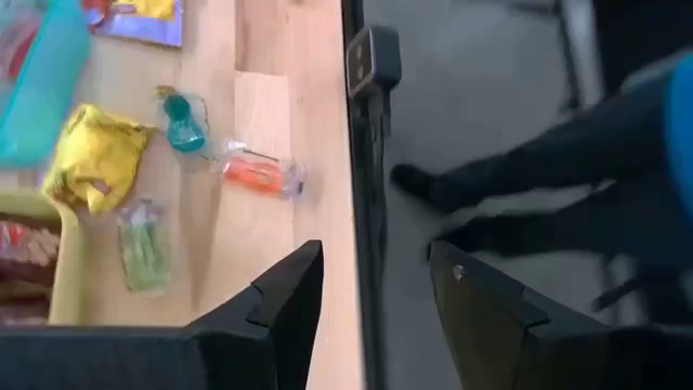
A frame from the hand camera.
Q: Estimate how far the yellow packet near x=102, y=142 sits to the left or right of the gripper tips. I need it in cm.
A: About 16.8 cm to the left, I think.
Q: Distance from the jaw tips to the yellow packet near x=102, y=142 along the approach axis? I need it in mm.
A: Around 124 mm to go.
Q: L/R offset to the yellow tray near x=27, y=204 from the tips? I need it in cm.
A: Approximately 19.2 cm to the left.
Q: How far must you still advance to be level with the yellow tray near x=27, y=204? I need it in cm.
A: It's 8.6 cm.
